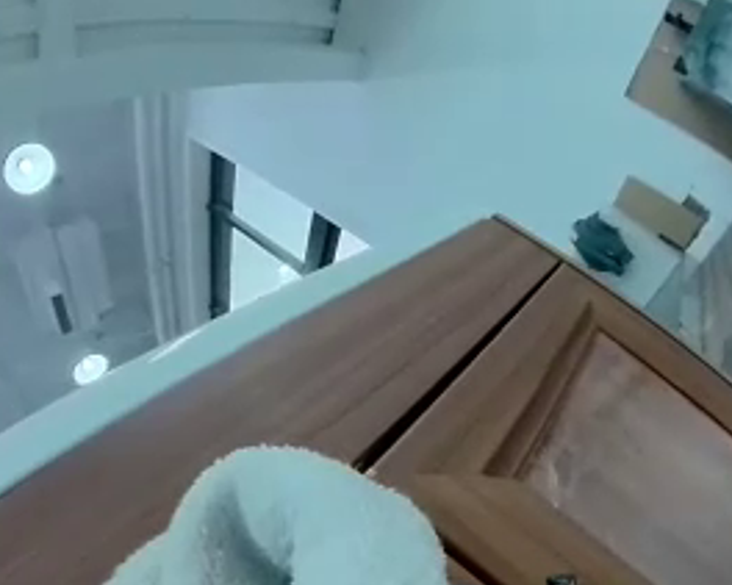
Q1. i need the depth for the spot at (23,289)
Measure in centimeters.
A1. 414.5cm

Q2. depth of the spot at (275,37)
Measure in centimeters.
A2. 250.9cm

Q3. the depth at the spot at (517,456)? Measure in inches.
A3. 6.8in

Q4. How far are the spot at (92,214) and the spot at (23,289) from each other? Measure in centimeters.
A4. 124.8cm

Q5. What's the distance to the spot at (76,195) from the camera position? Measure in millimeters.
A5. 3942mm

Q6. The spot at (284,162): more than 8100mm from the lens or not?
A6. No

